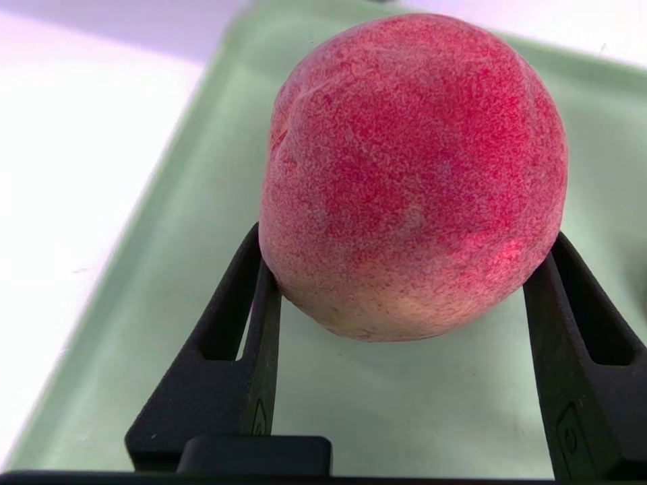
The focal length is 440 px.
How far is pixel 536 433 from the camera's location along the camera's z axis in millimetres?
143

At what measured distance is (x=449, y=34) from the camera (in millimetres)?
85

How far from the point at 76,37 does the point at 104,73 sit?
0.095ft

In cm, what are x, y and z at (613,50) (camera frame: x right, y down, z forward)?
(12.6, -8.3, 17.9)

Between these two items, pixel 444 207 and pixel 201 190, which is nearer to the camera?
pixel 444 207

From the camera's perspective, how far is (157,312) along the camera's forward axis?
178mm

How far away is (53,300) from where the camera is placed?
18.8 centimetres

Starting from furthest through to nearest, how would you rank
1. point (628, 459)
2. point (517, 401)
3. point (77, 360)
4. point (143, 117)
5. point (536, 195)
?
point (143, 117)
point (77, 360)
point (517, 401)
point (536, 195)
point (628, 459)

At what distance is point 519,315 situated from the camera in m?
0.15

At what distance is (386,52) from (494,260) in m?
0.04

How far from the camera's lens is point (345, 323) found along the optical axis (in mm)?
97

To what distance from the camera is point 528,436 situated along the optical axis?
14.4 cm

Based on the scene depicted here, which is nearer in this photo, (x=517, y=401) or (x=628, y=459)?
(x=628, y=459)

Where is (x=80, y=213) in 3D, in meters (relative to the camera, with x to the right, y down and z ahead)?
(-0.105, -0.013, 0.198)

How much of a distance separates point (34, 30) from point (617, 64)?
274mm

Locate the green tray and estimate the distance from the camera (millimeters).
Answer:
(147, 270), 183 millimeters

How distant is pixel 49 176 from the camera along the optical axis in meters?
0.21

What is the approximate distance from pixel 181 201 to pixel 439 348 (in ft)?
0.40
